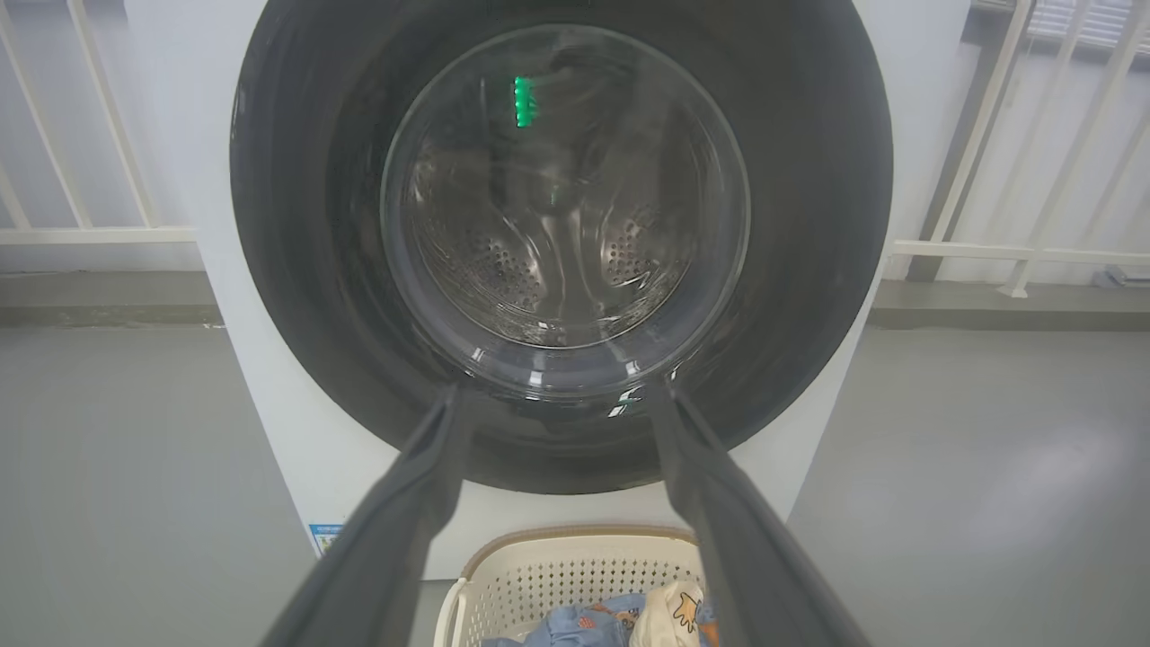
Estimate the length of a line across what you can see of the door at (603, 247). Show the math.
Real size ≈ 48.5 cm
Edges: (243, 247), (881, 247)
Apparent size = 881 - 243 = 638 px
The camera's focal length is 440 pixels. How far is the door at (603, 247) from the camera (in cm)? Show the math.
Depth = focal length * real size / apparent size = 440 * 48.5 / 638 = 33.4 cm
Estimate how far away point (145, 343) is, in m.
1.140
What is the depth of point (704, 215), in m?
0.382
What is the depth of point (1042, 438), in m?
0.900
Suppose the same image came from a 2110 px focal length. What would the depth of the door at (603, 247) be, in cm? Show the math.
Depth = focal length * real size / apparent size = 2110 * 48.5 / 638 = 160.4 cm
